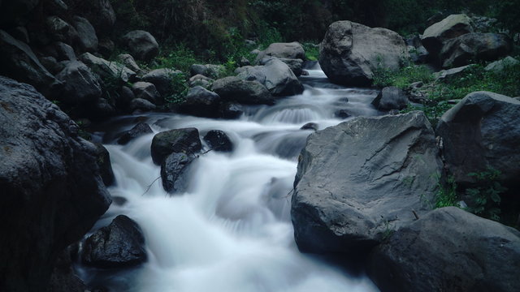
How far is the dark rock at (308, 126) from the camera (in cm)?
868.0
